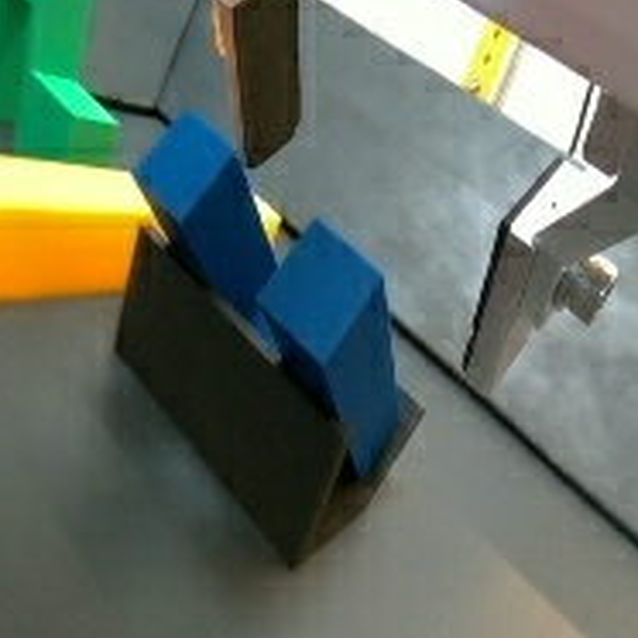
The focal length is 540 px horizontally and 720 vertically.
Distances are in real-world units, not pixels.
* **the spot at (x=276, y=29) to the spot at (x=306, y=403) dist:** 9 cm
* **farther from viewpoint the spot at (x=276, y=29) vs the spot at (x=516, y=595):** the spot at (x=516, y=595)
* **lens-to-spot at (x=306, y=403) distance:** 19 cm
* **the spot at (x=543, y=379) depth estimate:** 39 cm
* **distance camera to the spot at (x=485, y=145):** 48 cm
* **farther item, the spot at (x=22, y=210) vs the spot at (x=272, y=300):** the spot at (x=22, y=210)
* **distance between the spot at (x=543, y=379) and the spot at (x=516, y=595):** 17 cm
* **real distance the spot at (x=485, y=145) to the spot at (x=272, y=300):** 37 cm
